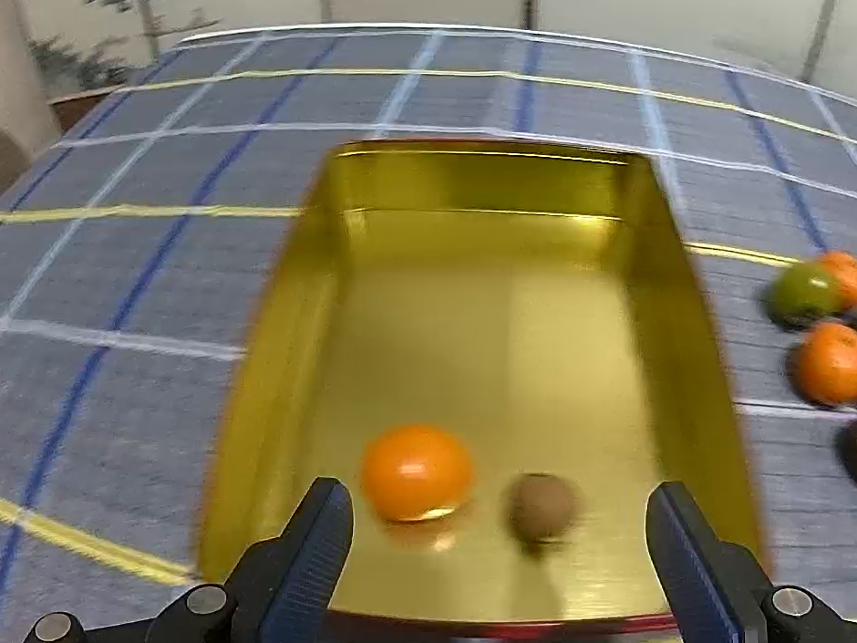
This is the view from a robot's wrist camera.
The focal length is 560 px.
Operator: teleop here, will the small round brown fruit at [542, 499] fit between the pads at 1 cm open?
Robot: No.
